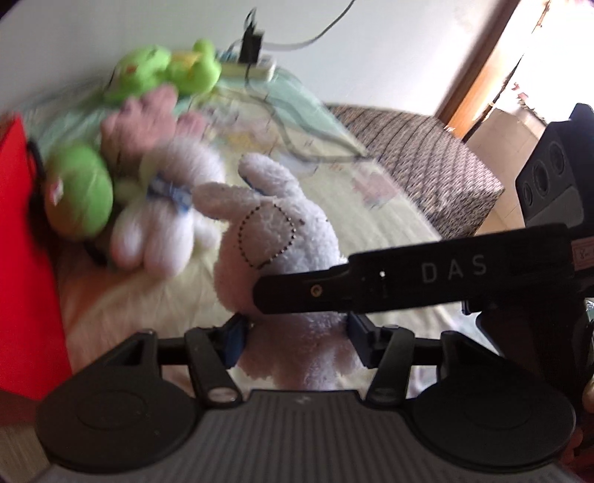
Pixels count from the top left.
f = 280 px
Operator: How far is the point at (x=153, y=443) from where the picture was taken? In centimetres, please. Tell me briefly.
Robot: Looking through the camera, the point at (x=153, y=443) is about 3.9 centimetres away.
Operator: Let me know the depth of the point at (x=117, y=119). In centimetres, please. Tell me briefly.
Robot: In this image, the depth of the point at (x=117, y=119) is roughly 18.0 centimetres.
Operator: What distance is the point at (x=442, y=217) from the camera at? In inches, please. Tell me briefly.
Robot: The point at (x=442, y=217) is at a depth of 24.1 inches.
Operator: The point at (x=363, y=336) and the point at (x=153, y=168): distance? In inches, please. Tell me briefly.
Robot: Straight-line distance, the point at (x=363, y=336) to the point at (x=153, y=168): 7.1 inches.
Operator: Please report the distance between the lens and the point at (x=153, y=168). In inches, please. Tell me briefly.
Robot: The distance from the camera to the point at (x=153, y=168) is 6.9 inches.
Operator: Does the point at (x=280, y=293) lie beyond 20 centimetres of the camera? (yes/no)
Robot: No
